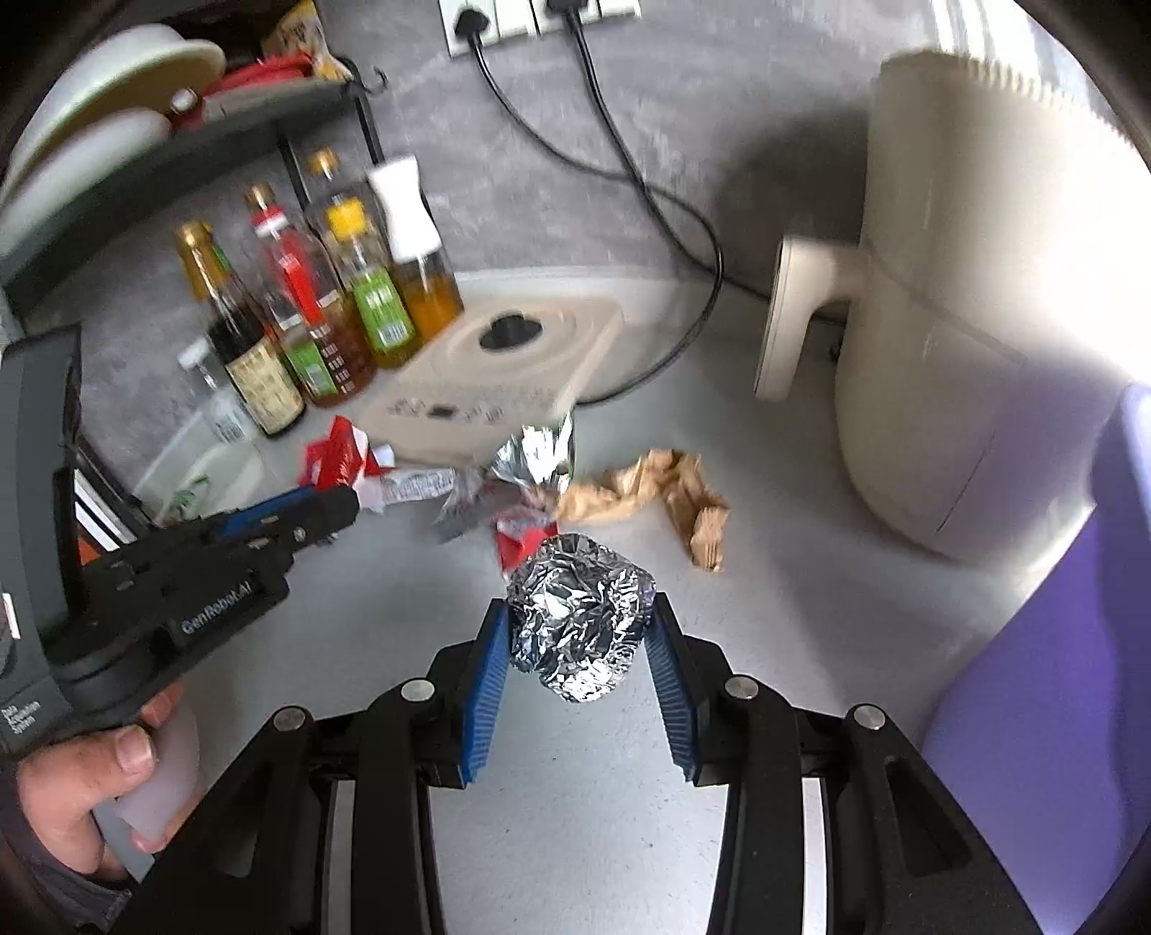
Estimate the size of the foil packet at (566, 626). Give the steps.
True size ≈ 4.3 cm
Edge pixels: (539, 675), (611, 550)
Size in pixels = sqrt((611 - 539)^2 + (675 - 550)^2) = 144 px
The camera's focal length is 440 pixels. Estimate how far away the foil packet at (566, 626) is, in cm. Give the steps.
Depth = focal length * true size / size in pixels = 440 * 4.3 / 144 = 13.1 cm
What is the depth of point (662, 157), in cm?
28.4
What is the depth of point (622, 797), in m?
0.15
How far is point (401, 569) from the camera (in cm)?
25.3
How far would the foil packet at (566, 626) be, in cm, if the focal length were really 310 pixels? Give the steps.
Depth = focal length * true size / size in pixels = 310 * 4.3 / 144 = 9.3 cm
